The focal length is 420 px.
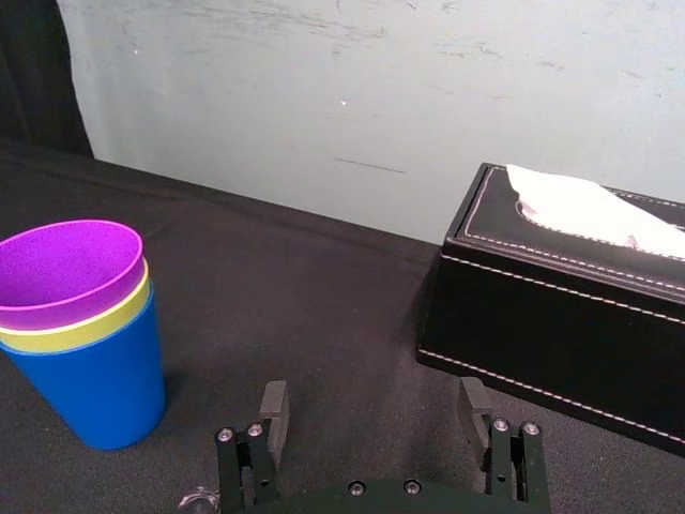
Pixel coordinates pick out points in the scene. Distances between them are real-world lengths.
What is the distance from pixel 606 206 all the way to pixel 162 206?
0.384 m

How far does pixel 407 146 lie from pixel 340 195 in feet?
0.479

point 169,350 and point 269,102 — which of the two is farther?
point 269,102

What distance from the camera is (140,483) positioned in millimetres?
202

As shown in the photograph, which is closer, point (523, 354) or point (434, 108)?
point (523, 354)

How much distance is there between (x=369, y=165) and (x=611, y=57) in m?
0.333

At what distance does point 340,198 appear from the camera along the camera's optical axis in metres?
0.712

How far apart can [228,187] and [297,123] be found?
21.3cm

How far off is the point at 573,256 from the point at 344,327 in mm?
153

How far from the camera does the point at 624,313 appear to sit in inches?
7.93

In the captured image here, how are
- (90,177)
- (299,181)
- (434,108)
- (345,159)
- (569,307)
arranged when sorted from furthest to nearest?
(299,181) → (345,159) → (434,108) → (90,177) → (569,307)

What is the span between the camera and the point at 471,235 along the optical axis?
0.226m

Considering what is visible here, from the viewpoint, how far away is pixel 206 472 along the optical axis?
0.682 ft

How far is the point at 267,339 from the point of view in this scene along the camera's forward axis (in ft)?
0.932

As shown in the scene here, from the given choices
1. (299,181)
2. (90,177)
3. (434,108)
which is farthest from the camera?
(299,181)

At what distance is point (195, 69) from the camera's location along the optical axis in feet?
2.290

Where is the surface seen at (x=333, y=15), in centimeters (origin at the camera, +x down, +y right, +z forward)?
(-33.7, -1.8, 56.7)

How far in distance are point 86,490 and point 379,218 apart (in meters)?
0.566

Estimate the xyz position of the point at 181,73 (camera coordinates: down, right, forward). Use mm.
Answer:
(-325, -282, 714)

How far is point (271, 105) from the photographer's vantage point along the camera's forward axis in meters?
0.675

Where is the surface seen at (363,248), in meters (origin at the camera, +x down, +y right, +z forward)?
(-0.013, 0.015, 0.381)

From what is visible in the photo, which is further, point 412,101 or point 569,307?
point 412,101

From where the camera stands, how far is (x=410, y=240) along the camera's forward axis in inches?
15.64
